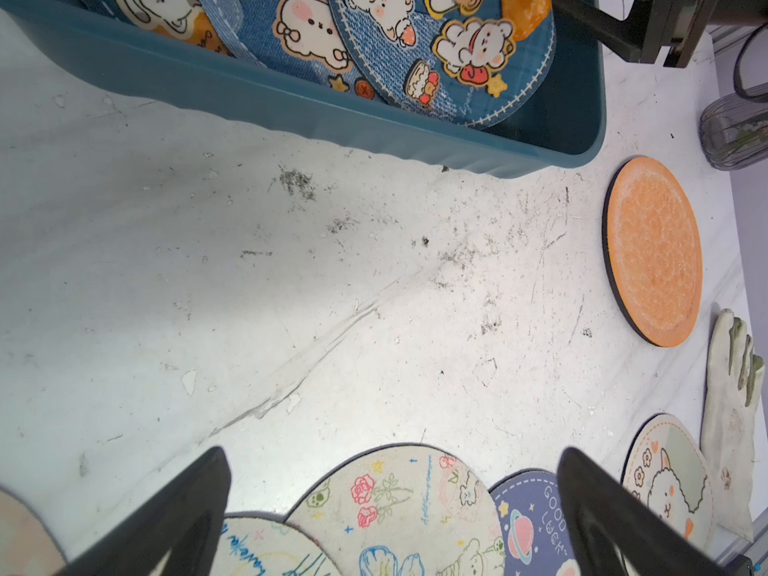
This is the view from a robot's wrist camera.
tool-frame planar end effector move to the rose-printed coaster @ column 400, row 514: right by 0.0 inches and down by 5.3 inches
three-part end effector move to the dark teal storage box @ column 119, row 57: left by 4.1 inches, up by 4.1 inches and forward by 3.2 inches
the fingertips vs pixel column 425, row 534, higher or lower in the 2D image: higher
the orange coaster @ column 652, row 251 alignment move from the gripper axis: right by 11.8 inches and down by 2.2 inches
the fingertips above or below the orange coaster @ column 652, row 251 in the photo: below
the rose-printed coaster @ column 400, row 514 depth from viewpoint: 8.4 inches
